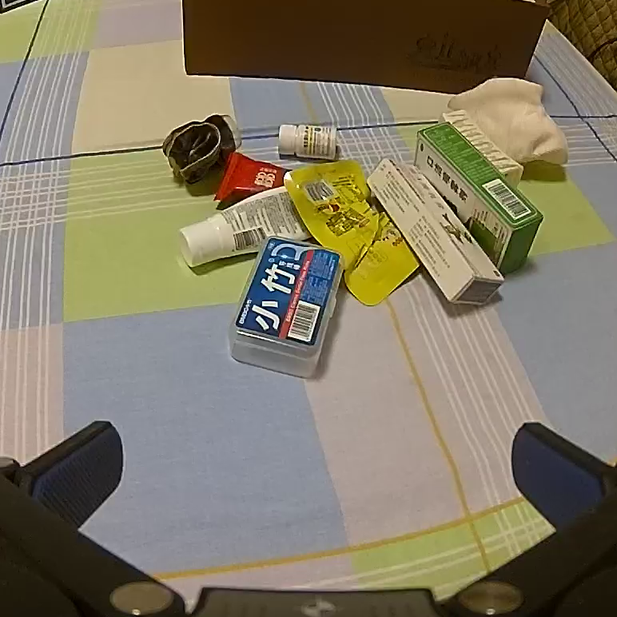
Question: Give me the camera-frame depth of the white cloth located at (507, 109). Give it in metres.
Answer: ~0.488 m

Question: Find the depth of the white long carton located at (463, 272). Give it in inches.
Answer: ~15.2 in

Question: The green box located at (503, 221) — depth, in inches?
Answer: ~15.5 in

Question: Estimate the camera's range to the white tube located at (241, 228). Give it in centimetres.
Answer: ~40.8 cm

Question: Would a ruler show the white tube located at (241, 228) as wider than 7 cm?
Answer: no

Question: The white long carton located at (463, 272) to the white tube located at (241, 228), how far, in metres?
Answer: ~0.153 m

